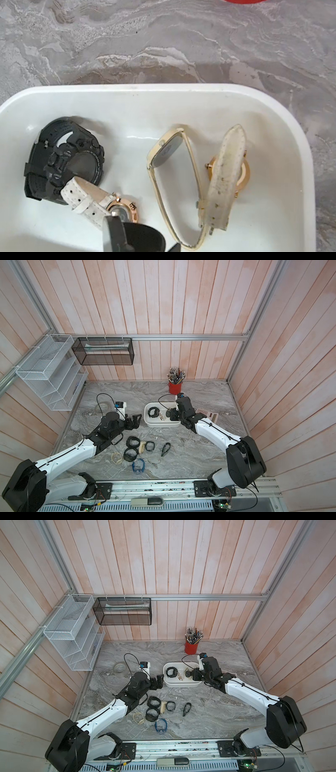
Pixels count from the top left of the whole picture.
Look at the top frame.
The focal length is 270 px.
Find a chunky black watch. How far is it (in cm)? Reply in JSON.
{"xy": [65, 158], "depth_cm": 21.7}
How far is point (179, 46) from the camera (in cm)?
27.7
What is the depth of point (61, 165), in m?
0.216
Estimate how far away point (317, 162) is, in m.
0.205
